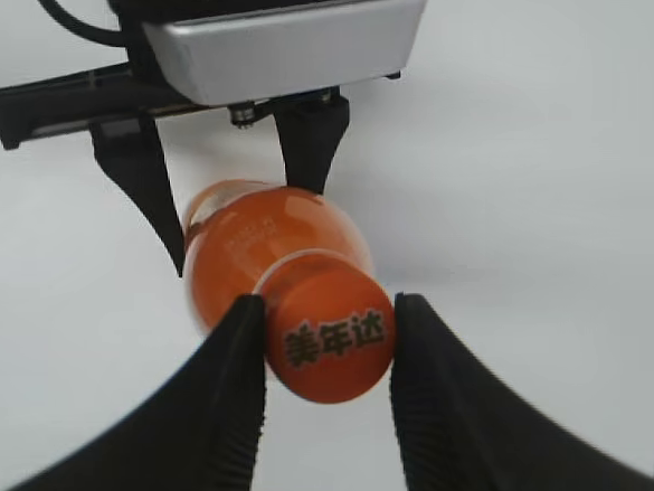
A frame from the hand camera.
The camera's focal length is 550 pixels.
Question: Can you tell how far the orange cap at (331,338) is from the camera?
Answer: about 114mm

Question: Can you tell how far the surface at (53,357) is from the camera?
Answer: about 331mm

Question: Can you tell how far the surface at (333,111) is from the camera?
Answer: about 228mm

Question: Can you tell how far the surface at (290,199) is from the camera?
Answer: about 173mm

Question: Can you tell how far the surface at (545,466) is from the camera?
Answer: about 64mm

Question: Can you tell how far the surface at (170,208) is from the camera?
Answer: about 227mm

